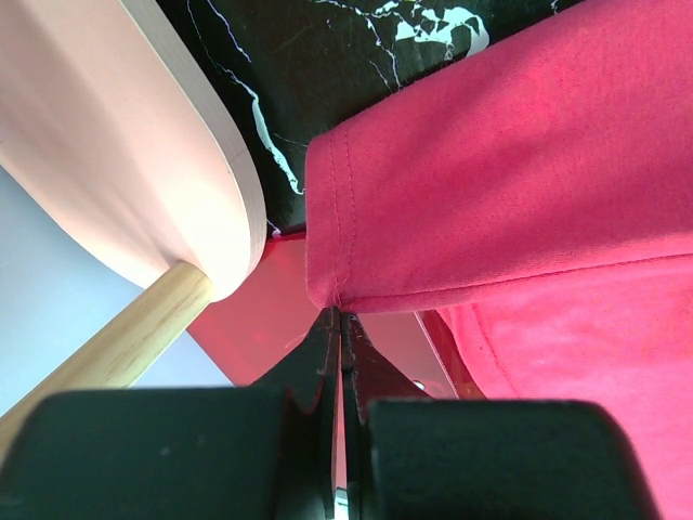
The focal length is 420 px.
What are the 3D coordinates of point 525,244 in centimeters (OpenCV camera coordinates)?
(5.3, -0.6, 12.6)

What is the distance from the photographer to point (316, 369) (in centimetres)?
8.8

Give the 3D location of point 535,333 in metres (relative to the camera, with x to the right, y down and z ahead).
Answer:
(0.088, 0.032, 0.197)

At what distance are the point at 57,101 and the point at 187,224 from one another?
81 millimetres

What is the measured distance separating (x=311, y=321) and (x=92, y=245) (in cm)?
15.4

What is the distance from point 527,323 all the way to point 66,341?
0.973ft

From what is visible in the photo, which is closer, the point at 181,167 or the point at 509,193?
the point at 509,193

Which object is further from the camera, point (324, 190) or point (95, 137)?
point (95, 137)

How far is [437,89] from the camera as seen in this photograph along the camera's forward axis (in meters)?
0.14

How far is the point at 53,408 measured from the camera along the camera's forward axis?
0.108 ft

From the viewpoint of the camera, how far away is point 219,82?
0.616ft

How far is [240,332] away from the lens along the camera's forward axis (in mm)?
323

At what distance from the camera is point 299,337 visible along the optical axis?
0.29 m

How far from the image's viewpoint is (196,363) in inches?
14.64

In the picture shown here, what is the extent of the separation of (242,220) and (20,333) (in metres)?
0.19

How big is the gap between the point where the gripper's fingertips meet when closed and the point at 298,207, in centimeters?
8.7

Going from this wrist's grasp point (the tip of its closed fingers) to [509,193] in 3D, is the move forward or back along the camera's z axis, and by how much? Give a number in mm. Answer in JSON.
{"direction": "back", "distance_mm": 19}

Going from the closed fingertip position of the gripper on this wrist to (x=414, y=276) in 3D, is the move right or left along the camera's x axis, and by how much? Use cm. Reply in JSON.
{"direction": "right", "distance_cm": 2.3}

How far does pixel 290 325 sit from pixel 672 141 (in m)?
0.22

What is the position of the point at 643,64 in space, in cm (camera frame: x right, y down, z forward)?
(8.0, -5.4, 11.2)

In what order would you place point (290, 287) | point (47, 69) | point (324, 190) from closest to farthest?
point (324, 190) < point (47, 69) < point (290, 287)

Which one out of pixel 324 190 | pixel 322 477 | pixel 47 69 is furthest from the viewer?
pixel 47 69

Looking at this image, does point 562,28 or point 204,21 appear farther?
point 204,21

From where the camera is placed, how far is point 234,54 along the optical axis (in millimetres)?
176

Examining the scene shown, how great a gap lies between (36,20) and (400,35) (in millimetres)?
148

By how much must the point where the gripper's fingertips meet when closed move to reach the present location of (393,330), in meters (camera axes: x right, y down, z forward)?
(0.027, 0.017, 0.080)

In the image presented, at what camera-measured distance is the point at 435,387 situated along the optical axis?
244 millimetres
